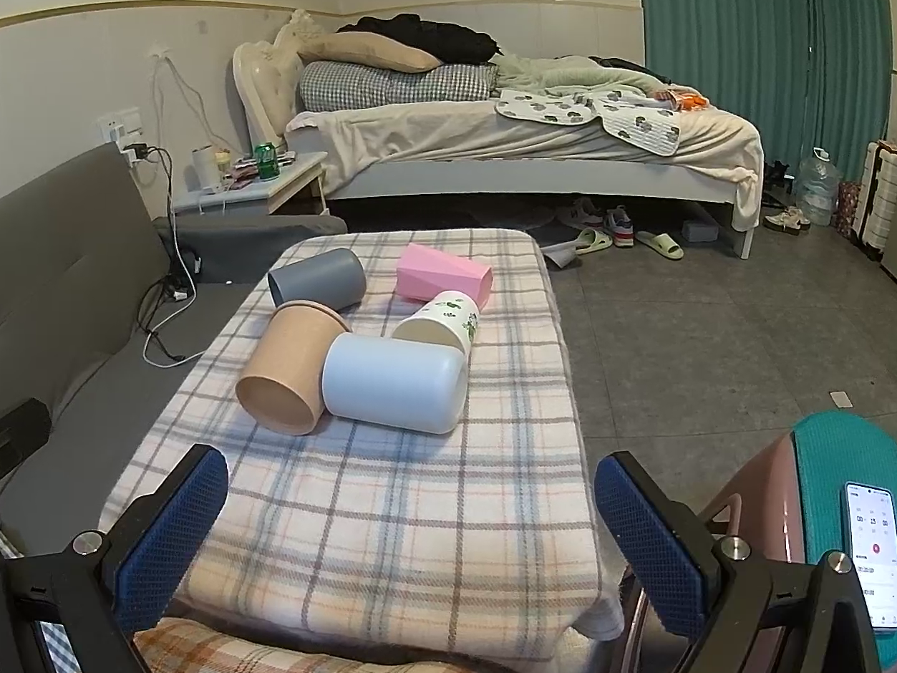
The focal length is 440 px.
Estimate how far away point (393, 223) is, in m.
2.01
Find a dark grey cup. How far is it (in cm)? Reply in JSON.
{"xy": [316, 278], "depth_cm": 48.6}
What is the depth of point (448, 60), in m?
1.66
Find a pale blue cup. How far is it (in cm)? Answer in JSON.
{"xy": [392, 383], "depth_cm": 32.6}
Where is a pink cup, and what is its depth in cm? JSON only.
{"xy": [447, 273], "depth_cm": 47.8}
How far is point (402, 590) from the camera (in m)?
0.24
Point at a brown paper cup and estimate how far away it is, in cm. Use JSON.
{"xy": [289, 368], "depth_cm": 33.4}
